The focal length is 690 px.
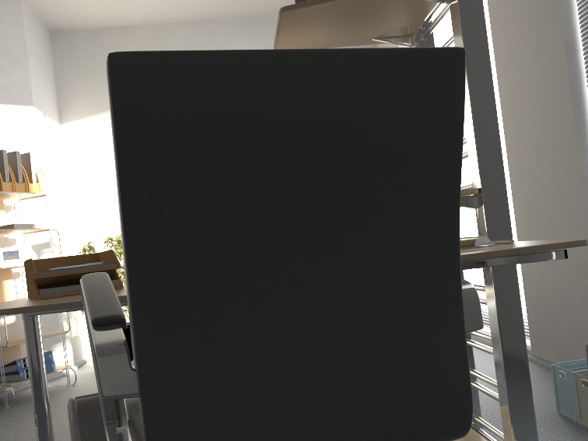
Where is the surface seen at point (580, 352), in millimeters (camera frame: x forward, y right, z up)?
(3187, 1356, -626)

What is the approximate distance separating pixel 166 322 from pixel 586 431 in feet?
6.73

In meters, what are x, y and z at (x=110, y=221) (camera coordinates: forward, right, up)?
(6.38, -1.67, -0.01)

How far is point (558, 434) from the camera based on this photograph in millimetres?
2428

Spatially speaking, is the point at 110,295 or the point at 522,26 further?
the point at 522,26

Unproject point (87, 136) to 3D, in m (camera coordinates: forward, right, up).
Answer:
(6.40, -1.87, 0.76)

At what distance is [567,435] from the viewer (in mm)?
2407

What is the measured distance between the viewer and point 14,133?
5.36 m

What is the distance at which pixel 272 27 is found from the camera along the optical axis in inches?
259

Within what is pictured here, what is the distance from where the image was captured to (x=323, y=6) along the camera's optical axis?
1973 mm

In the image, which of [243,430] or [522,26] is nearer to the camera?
[243,430]

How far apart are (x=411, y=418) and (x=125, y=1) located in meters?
5.55

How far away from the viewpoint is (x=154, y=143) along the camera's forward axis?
33.4 inches

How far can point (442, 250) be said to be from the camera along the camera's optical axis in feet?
3.34

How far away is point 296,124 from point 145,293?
0.95 ft

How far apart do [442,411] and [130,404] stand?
57cm

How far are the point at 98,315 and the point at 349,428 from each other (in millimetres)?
389

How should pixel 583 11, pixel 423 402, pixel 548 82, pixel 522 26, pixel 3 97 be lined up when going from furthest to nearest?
pixel 3 97 > pixel 522 26 > pixel 548 82 > pixel 583 11 > pixel 423 402

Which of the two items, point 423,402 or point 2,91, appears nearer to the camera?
point 423,402

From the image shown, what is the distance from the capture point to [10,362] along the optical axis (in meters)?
4.94

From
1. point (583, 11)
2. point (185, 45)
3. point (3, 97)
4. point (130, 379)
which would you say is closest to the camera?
point (130, 379)

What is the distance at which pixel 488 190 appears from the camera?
73.3 inches

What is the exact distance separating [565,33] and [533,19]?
1.03ft
